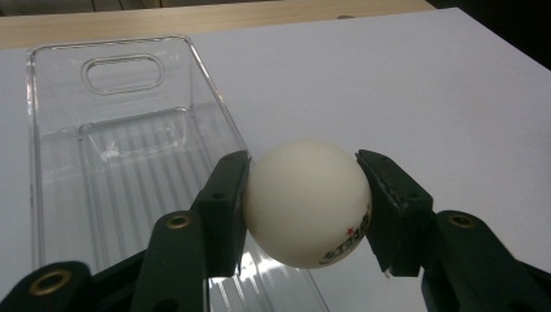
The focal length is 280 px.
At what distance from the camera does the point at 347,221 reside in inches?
2.62

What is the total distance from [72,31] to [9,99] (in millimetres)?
133

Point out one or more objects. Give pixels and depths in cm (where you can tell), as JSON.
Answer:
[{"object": "clear plastic bin", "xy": [118, 161]}, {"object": "cut-out handle", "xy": [122, 73], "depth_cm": 22.9}, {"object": "white ping-pong ball", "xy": [306, 203], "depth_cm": 6.6}]

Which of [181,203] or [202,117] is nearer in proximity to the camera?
[181,203]

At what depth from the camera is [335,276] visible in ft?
0.665

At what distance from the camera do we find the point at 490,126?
0.342m

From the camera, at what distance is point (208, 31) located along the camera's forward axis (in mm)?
376

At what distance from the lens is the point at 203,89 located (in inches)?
9.96

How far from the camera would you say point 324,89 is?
1.060ft

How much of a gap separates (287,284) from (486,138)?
294mm

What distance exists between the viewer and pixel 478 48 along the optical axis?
1.499ft

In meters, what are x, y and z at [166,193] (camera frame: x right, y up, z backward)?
(-0.083, -0.028, -0.215)

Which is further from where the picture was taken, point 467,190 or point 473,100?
point 473,100

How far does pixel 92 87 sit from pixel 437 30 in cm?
50.8

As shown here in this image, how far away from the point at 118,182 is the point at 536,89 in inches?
21.90

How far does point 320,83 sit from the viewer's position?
0.328 m

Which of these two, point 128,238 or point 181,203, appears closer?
point 128,238

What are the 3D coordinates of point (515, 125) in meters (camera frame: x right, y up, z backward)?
(0.302, 0.039, -0.353)
